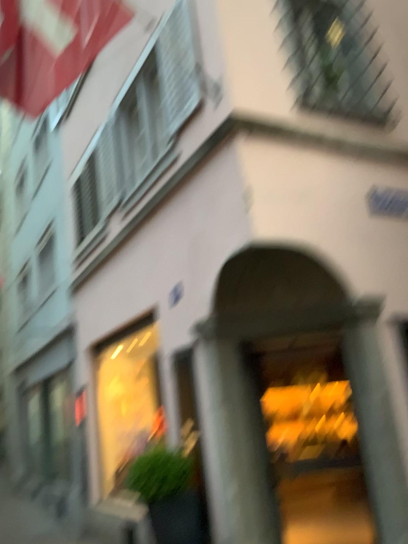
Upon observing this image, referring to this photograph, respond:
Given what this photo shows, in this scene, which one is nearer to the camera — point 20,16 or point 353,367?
point 20,16

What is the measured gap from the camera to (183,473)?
4820mm

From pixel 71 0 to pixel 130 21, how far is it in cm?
49

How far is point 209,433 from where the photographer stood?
15.4 ft

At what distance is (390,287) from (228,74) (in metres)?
2.22

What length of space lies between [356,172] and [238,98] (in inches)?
47.3

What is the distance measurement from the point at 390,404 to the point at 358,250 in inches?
48.9

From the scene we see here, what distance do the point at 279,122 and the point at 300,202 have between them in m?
0.70

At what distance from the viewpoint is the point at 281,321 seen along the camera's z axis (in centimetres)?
492

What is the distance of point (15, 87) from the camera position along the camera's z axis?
13.0ft

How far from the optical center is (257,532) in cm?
468

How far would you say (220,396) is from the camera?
15.6 ft

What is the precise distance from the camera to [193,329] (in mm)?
4945

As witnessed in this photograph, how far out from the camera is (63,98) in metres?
4.00

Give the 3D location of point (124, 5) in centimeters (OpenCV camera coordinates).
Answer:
(-67, -224, 470)

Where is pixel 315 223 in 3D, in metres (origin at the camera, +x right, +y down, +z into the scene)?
(0.90, -0.39, 4.59)

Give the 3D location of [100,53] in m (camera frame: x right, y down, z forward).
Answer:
(-0.79, -1.67, 4.28)

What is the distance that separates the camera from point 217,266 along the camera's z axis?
15.4ft

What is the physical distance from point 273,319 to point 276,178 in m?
1.22
